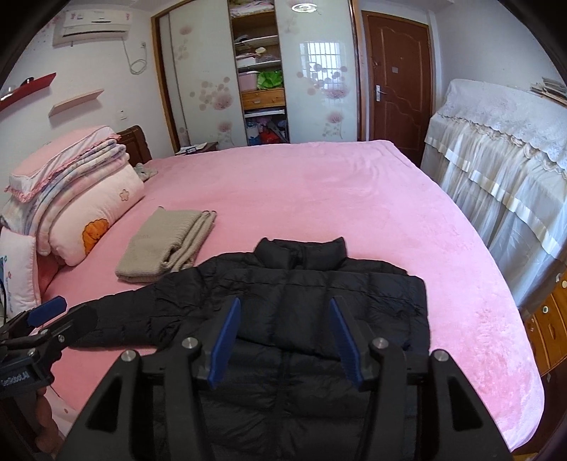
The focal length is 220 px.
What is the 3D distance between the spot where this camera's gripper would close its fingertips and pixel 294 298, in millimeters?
219

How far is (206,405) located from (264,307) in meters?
0.189

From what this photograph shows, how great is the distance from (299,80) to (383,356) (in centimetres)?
213.5

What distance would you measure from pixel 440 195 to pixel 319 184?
1.553ft

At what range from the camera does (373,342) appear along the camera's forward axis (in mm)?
75

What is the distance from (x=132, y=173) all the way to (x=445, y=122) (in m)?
2.045

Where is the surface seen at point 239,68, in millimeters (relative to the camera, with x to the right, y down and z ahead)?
(-449, -1708, 1590)

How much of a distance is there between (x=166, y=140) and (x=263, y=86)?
1156mm

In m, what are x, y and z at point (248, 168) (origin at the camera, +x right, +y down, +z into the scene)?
(-0.185, -0.377, 1.054)

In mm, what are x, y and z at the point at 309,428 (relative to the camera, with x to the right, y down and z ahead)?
(32, 247, 210)

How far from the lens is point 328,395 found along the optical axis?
245 mm

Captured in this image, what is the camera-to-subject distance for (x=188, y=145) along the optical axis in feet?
6.749

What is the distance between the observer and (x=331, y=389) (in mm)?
252

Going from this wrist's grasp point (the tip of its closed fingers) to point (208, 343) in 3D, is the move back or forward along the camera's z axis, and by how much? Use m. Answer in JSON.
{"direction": "back", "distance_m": 0.053}

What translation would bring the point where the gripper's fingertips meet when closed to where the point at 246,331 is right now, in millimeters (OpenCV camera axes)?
(-61, 103, 188)

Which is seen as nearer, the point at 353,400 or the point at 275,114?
the point at 353,400

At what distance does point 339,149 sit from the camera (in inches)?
45.53

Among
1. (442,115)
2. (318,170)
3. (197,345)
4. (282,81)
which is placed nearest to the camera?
(197,345)

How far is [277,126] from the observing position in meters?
2.103

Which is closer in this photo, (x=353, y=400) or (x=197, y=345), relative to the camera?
(x=197, y=345)

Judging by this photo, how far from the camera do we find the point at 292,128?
6.206 feet

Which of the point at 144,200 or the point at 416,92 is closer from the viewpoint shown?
the point at 144,200

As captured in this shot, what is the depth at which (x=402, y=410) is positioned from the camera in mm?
42

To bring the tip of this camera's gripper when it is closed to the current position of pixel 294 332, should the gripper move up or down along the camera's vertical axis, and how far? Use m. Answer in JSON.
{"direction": "down", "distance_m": 0.096}

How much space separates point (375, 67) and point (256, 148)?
6.169 feet

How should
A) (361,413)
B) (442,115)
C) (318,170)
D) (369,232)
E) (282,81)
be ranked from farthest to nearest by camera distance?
(282,81) → (442,115) → (318,170) → (369,232) → (361,413)

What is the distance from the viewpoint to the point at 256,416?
232 mm
